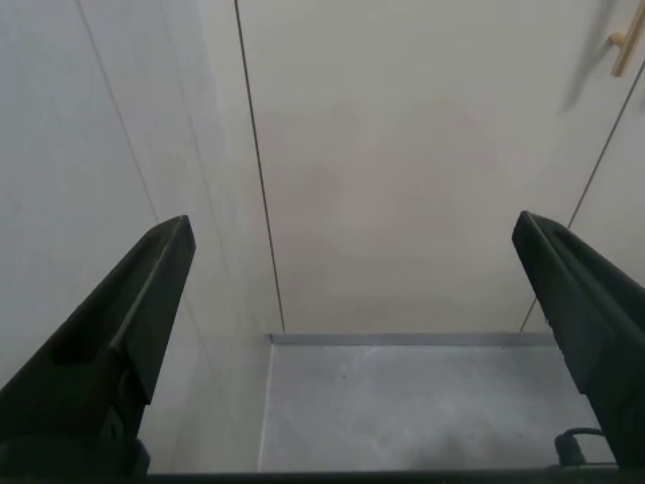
(1) Work out whether the point at (391, 151) or the point at (405, 442) is the more distant one.
Solution: point at (405, 442)
(2) What depth does the camera see the point at (378, 418) at (cm)? Number only.
Solution: 74.9
(3) So is the point at (277, 307) further from the camera than 100 cm, would you say? Yes or no?
Solution: no
(4) What is the distance between the camera and the point at (556, 195) (cm)? Number only.
Solution: 54.3
(5) From where this photo was taken, how far away is the point at (530, 101) (cm)? Number only.
Solution: 45.7
